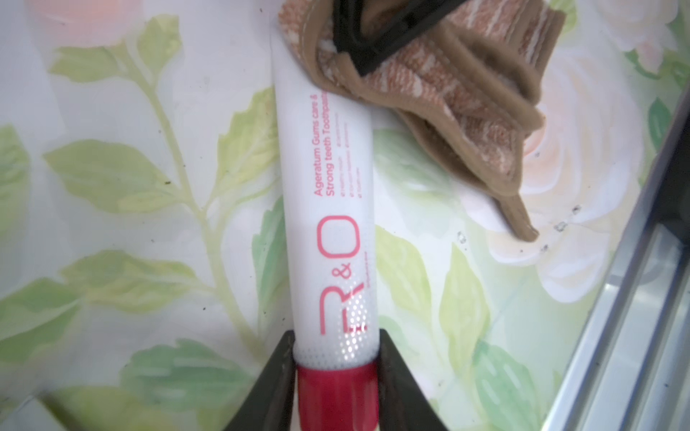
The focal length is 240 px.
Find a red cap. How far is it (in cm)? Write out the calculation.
Location: (336, 395)
Edge pixels: (298, 399), (378, 396)
Apparent size = √((378 − 298)² + (399 − 396)²) = 80 px
Real size ≈ 2.7 cm
Depth = focal length × real size ÷ apparent size = 240 × 2.7 ÷ 80 = 8.1 cm
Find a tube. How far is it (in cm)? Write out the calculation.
Location: (324, 123)
Edge pixels: (286, 230), (374, 224)
Apparent size = √((374 − 286)² + (230 − 224)²) = 88 px
Real size ≈ 3.4 cm
Depth = focal length × real size ÷ apparent size = 240 × 3.4 ÷ 88 = 9.3 cm
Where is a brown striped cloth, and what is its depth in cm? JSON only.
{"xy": [458, 83], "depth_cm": 10.0}
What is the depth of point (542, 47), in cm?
10.4
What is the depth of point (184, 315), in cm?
9.2
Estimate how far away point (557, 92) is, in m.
0.140
